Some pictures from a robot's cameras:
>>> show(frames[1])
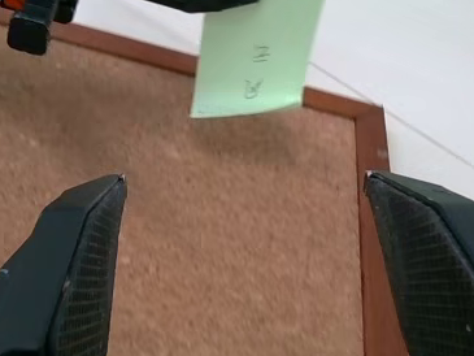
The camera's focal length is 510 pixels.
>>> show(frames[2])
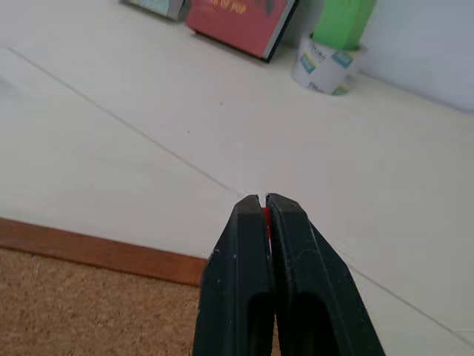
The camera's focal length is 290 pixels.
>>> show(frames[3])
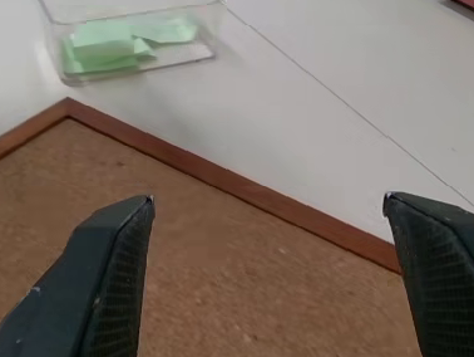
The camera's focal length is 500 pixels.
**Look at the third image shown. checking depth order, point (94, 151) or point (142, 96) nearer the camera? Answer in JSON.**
{"answer": "point (94, 151)"}

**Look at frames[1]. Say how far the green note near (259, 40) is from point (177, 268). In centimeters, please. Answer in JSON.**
{"answer_cm": 11}

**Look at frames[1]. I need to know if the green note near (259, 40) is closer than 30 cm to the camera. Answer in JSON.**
{"answer": true}

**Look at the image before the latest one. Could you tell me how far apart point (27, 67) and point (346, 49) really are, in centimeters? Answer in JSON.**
{"answer_cm": 39}

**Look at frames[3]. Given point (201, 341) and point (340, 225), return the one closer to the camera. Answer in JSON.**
{"answer": "point (201, 341)"}

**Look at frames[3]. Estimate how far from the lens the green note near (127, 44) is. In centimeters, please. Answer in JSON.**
{"answer_cm": 41}

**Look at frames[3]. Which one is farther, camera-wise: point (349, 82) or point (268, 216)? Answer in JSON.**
{"answer": "point (349, 82)"}

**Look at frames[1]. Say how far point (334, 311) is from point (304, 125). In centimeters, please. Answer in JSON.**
{"answer_cm": 11}

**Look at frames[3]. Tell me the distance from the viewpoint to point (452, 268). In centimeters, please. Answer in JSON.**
{"answer_cm": 8}

